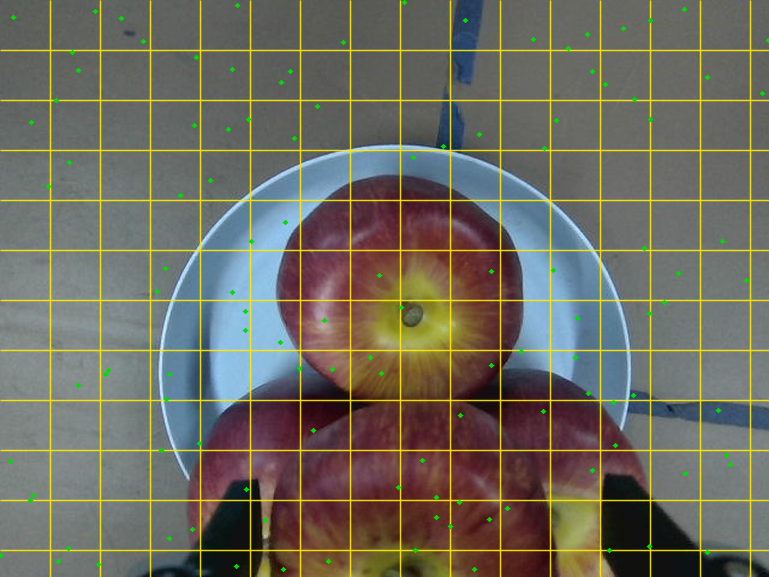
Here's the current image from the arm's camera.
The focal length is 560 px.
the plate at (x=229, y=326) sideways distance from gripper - Left: 8 cm.
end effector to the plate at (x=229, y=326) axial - 7 cm.
